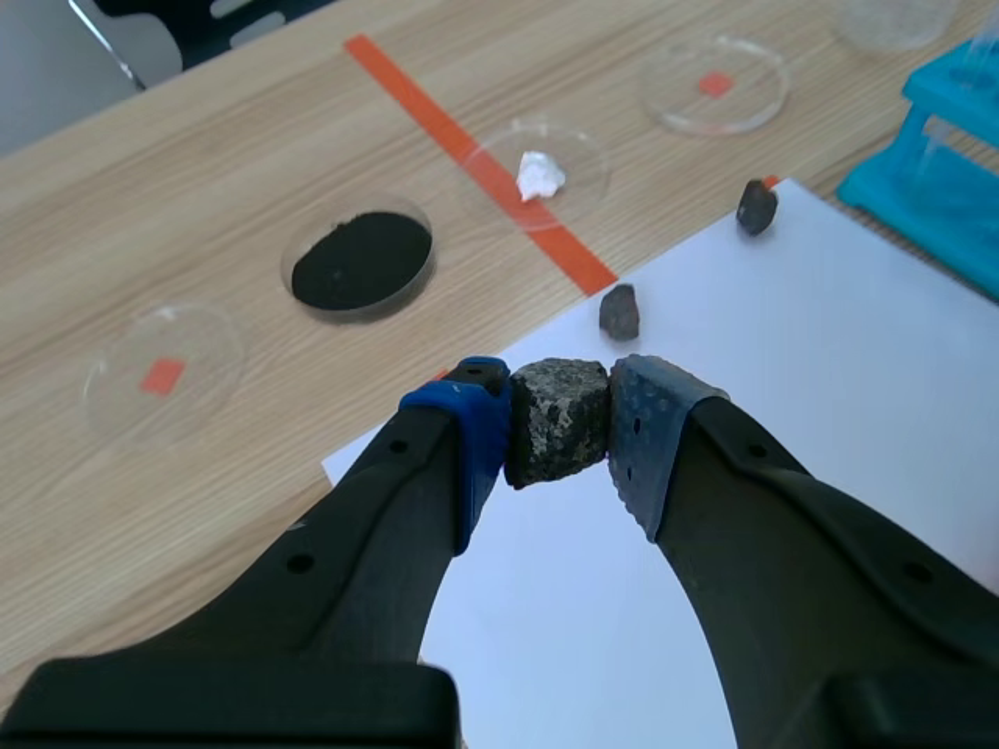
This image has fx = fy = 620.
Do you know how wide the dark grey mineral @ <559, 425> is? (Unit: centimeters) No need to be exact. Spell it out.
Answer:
two centimetres
